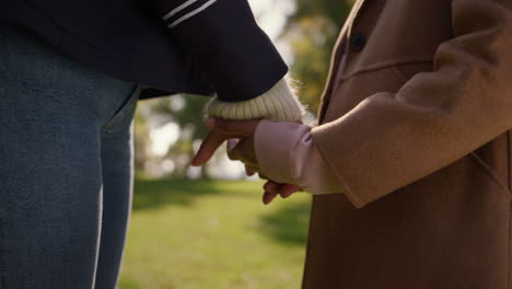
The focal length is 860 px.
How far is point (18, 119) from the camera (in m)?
0.823
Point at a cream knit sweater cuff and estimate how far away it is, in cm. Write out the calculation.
Location: (262, 106)
Edges: (205, 111), (300, 103)
Size in the image = √((300 − 205)² + (111 − 103)²) = 95 px
Actual size ≈ 10.5 cm
Depth = focal length × actual size ÷ size in the image = 860 × 10.5 ÷ 95 = 95.1 cm
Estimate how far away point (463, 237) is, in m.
0.911
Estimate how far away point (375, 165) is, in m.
0.868
